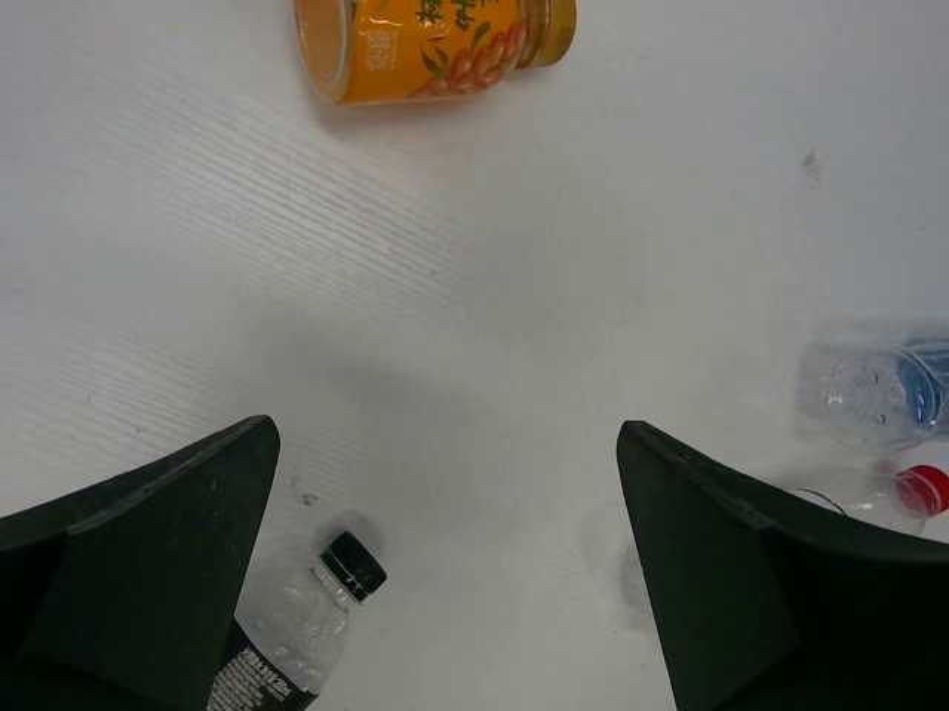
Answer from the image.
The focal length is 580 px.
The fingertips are 15 cm off the table.
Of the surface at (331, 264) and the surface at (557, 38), the surface at (331, 264) is lower.
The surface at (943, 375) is 4 cm above the table.
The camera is 29 cm above the table.
